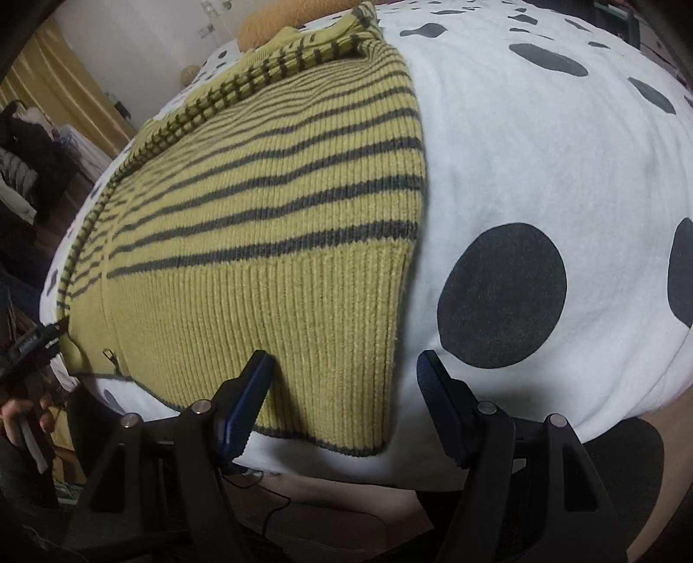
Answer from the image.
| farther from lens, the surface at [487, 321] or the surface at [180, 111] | the surface at [180, 111] |
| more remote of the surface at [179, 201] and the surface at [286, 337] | the surface at [179, 201] |
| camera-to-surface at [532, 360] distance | 86 millimeters |
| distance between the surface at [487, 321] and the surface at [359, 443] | 74 millimeters |
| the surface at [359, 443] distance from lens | 102 millimeters |
